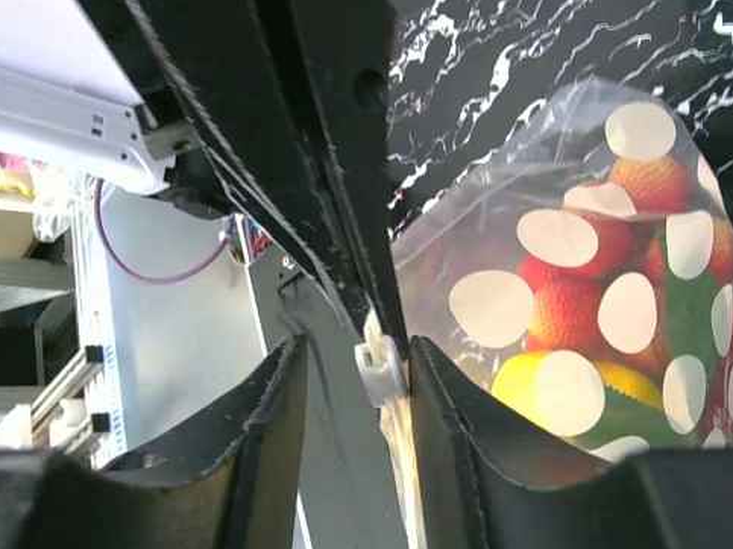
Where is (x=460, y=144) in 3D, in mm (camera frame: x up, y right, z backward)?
(103, 75, -473)

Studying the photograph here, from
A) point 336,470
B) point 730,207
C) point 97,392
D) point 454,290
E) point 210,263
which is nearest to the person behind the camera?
point 454,290

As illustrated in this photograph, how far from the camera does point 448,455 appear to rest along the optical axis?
83 mm

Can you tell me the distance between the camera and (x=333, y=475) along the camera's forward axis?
527mm

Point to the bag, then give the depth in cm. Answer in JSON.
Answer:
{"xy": [618, 263], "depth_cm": 21.5}

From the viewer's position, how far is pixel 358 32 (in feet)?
0.401

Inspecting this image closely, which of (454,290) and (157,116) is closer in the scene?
(157,116)

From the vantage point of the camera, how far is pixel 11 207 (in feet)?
6.252

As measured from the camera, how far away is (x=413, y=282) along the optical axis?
211 millimetres

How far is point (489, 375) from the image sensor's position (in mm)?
195

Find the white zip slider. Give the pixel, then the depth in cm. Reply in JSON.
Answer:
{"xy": [383, 369], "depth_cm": 16.2}

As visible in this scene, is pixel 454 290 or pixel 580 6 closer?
pixel 454 290

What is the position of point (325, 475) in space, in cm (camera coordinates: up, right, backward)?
(-18.0, -3.7, -53.3)

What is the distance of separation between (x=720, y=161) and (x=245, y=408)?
34.3cm

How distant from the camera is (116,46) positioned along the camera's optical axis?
5.00 inches

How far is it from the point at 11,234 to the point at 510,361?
3441mm

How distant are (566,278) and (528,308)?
0.019m

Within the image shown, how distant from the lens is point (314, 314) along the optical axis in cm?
56.7

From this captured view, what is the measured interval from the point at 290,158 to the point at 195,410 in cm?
62.3
